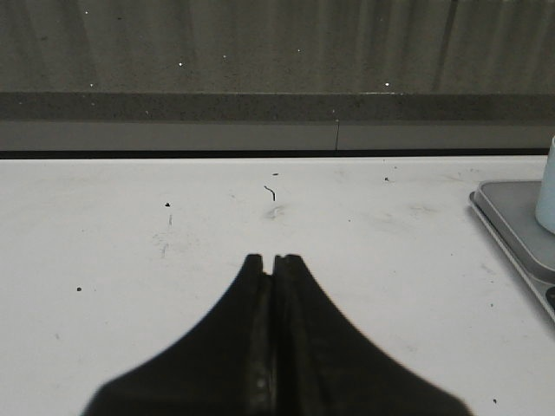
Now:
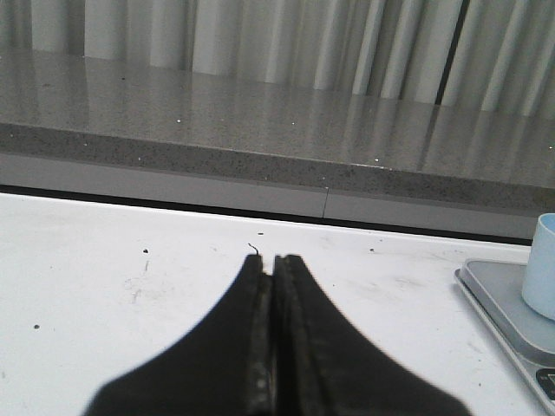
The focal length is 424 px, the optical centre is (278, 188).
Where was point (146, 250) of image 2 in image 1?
[167, 204]
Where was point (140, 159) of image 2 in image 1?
[147, 112]
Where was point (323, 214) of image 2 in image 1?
[336, 146]
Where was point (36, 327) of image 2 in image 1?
[79, 289]
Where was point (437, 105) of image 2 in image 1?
[454, 2]
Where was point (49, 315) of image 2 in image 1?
[89, 277]
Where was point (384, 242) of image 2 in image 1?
[398, 169]
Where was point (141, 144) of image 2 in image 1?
[146, 97]
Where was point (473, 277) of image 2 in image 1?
[487, 201]
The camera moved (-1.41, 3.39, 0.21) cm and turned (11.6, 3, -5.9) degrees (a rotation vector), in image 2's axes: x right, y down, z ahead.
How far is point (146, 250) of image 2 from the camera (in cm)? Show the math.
Same point in image 1: (167, 204)
Lens distortion: small
Without the rotation = (167, 204) rotated by (-11.6, -3, 5.9) degrees = (134, 279)
Disparity in y = 279 - 250 = 29 px
Pixels from centre = 279 - 188 = 91 px
Depth = (focal length * move down - pixels from centre * move ahead) / disparity = (424 * 3.39 - 91 * 0.21) / 29 = (1437.36 - 19.11) / 29 = 1418.25 / 29 = 48.9 cm
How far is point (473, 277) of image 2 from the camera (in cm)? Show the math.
Same point in image 1: (487, 201)
Lens distortion: small
Without the rotation = (487, 201) rotated by (-11.6, -3, 5.9) degrees = (459, 308)
Disparity in y = 308 - 277 = 31 px
Pixels from centre = 308 - 188 = 120 px
Depth = (focal length * move down - pixels from centre * move ahead) / disparity = (424 * 3.39 - 120 * 0.21) / 31 = (1437.36 - 25.2) / 31 = 1412.16 / 31 = 45.6 cm
